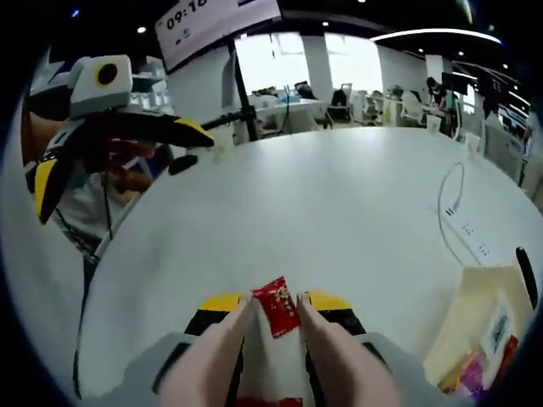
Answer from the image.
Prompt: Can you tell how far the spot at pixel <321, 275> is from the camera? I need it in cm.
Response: About 15.4 cm

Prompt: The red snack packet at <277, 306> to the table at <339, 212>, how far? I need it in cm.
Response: About 14.2 cm

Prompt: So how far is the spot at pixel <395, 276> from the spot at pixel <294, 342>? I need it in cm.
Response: About 10.8 cm

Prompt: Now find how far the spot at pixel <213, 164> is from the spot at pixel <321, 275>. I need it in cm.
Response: About 40.7 cm

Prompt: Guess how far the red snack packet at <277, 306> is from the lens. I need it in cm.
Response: About 12.9 cm

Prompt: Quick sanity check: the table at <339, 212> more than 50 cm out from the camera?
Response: No

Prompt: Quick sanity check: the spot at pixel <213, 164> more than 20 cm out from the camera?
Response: Yes

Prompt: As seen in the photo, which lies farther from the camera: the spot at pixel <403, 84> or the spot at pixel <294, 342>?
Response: The spot at pixel <403, 84>

